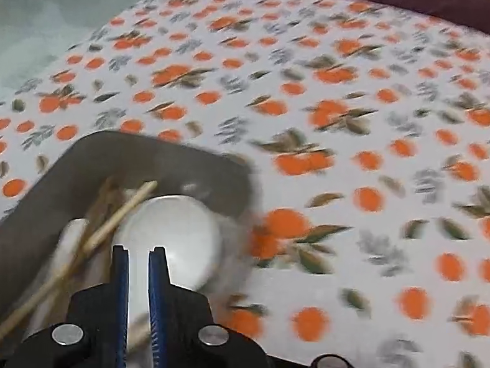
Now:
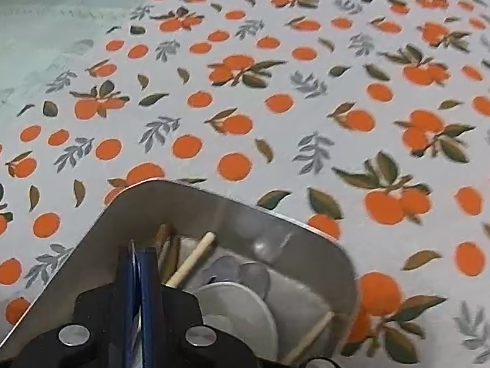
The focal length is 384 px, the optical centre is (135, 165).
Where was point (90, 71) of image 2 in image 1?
[53, 78]
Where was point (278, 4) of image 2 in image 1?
[216, 27]
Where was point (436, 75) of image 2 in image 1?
[345, 75]
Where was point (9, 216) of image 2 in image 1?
out of view
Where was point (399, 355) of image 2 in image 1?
[311, 268]
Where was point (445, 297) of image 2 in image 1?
[349, 226]
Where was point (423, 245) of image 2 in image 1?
[326, 189]
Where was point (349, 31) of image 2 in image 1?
[272, 46]
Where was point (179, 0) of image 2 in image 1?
[132, 25]
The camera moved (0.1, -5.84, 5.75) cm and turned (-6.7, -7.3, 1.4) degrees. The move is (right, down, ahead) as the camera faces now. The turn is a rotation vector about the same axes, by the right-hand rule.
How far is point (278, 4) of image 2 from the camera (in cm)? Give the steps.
Same point in image 1: (216, 27)
Lens distortion: too large to triangulate
Depth by eye ~ 36.1 cm
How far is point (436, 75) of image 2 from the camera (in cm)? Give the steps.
Same point in image 1: (345, 75)
Lens distortion: too large to triangulate
Depth by eye ~ 23.5 cm
